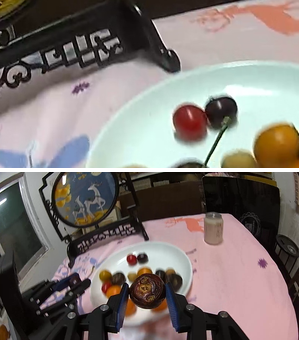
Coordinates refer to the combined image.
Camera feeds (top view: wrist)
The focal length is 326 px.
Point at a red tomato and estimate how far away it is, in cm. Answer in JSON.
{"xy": [190, 119], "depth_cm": 28.1}
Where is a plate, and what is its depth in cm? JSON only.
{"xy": [128, 131], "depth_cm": 29.0}
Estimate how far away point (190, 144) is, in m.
0.29
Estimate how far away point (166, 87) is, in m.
0.33
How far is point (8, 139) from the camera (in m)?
0.34
